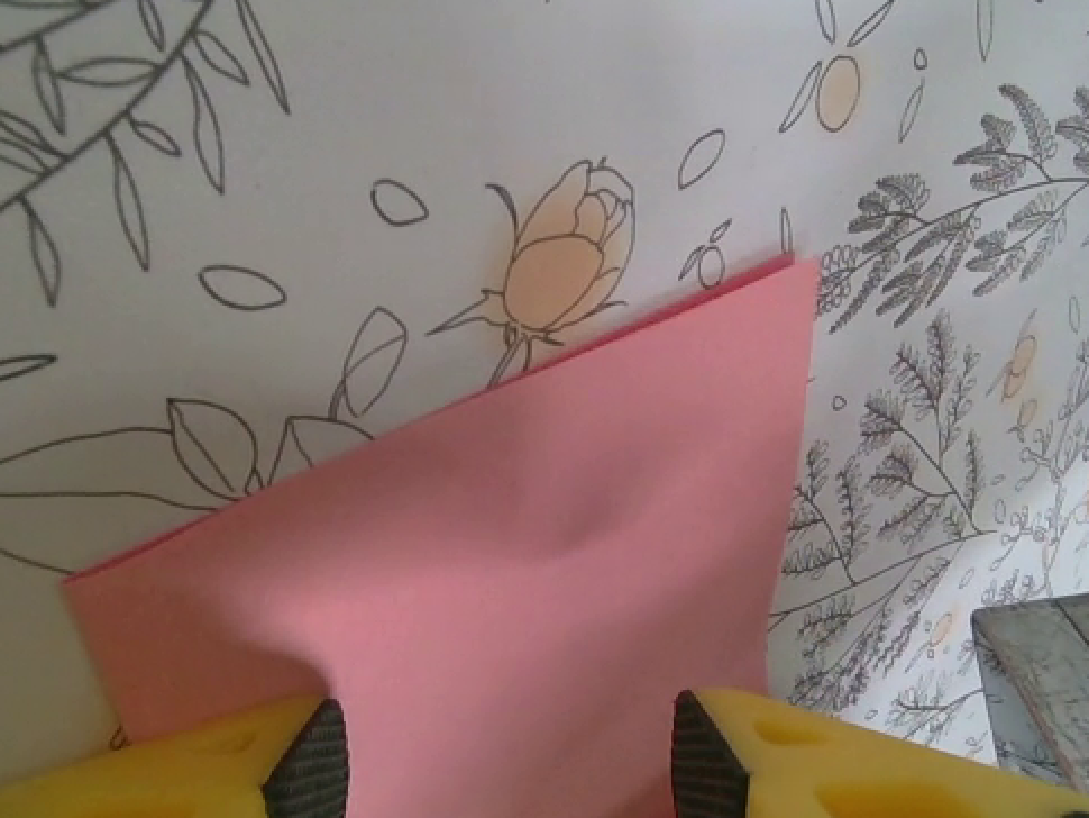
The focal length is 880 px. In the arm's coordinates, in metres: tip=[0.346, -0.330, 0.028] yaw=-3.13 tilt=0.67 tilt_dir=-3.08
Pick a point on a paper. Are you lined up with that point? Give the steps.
Paper: at (526, 544)
Spot straight below the gripper: (447, 676)
Gap right in the image ≈ 0.011 m
Gap up in the image ≈ 0.014 m
Image right, in the arm's axes = (cos(yaw), sin(yaw)) = (cos(-3.13), sin(-3.13)) = (-1.000, -0.012)
Image up, in the arm's axes = (-sin(yaw), cos(yaw)) = (0.012, -1.000)
Move = gap right × image right + gap up × image up = 0.011 × (-1.000, -0.012) + 0.014 × (0.012, -1.000) = (-0.011, -0.014) m
Target = tip + move = (0.346, -0.330) + (-0.011, -0.014) = (0.335, -0.344) m
Length of the move = √((-0.011)² + (-0.014)²) = 0.018 m
Lined up (within 0.02 m)? 0.018 < 0.02, so yes
